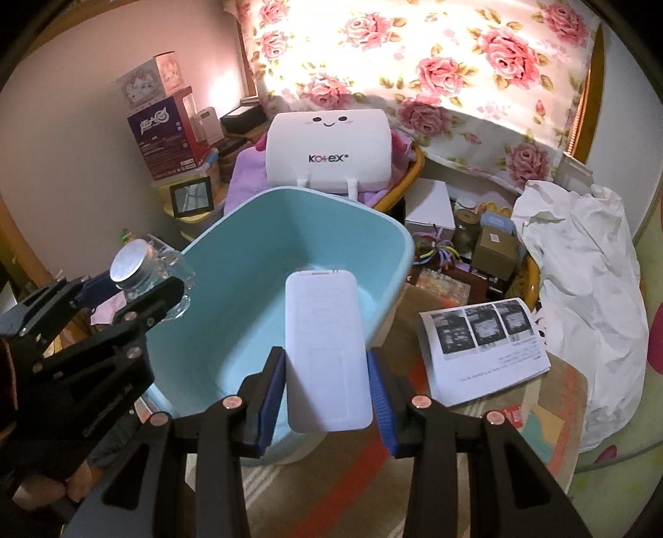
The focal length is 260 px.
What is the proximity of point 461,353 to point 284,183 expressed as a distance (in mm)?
642

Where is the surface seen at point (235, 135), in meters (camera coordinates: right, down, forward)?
(-0.460, -0.763, 1.062)

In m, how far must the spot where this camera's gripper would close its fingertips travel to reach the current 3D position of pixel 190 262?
0.26

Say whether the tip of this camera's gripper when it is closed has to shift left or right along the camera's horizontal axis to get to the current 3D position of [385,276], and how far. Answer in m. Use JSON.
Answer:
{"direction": "right", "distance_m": 0.084}

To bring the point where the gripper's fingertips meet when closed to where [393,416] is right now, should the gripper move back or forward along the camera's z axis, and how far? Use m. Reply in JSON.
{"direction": "back", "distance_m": 0.057}

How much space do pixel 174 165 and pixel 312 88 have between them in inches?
26.31

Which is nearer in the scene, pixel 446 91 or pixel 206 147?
pixel 446 91

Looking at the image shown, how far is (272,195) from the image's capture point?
387mm

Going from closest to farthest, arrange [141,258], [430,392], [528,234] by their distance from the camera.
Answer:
[141,258], [430,392], [528,234]

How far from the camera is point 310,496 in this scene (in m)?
0.26

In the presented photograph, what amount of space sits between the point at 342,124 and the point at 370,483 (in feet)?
2.89

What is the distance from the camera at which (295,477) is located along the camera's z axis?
278mm

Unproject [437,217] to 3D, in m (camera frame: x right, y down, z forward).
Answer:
(0.351, -0.221, 0.738)

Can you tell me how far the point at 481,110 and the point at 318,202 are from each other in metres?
0.78

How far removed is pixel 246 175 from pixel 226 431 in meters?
0.96

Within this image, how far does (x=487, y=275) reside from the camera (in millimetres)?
770

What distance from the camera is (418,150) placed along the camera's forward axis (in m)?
0.77

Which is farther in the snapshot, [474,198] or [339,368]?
[474,198]

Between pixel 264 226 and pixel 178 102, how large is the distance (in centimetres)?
71.9

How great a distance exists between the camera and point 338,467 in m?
0.29

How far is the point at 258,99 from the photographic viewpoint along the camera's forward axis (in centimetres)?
103.5

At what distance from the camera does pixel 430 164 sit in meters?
0.89

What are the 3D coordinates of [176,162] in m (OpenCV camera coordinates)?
(-0.584, -0.482, 0.778)

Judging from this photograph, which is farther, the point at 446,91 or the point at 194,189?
the point at 194,189

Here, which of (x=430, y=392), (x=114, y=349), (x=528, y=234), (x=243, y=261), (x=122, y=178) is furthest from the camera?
(x=122, y=178)

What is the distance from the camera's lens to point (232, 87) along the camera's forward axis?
987 millimetres

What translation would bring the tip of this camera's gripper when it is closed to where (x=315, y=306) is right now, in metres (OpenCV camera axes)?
(-0.007, -0.026, 0.007)
